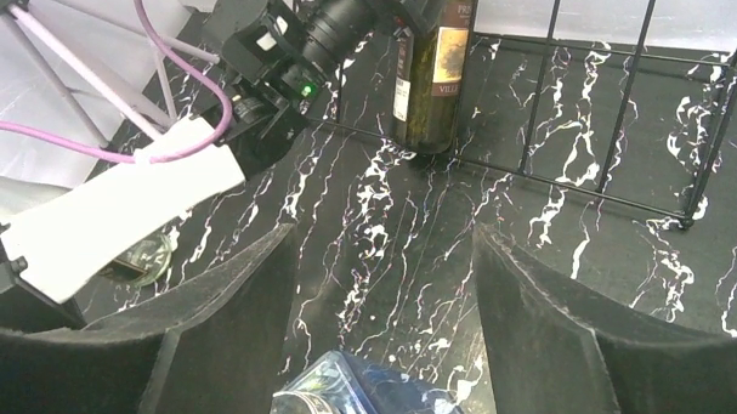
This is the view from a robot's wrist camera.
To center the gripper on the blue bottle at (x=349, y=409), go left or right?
Left
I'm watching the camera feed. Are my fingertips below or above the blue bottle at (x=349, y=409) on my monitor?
Above
